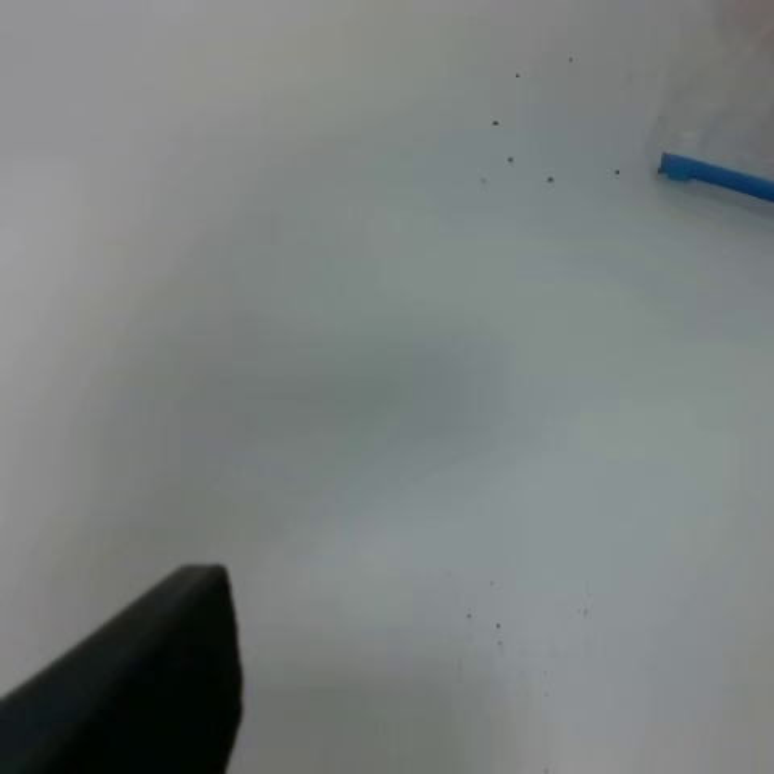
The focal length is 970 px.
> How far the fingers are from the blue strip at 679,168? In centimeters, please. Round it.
I estimate 39 centimetres.
